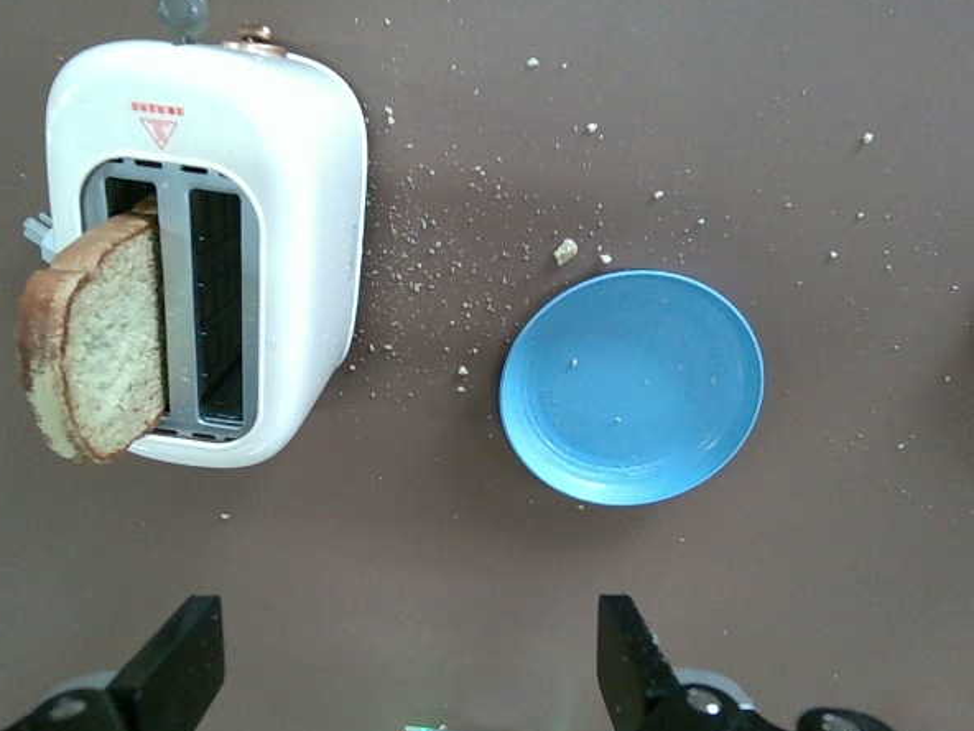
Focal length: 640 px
<question>Gust hitting the toaster on its outward-facing side: would it move left or right in the photo?
A) left
B) right</question>
<answer>B</answer>
<question>If the image were mistakenly rotated a full 360 degrees, which side of centre would the toaster land on, right or left?
A) right
B) left</question>
<answer>B</answer>
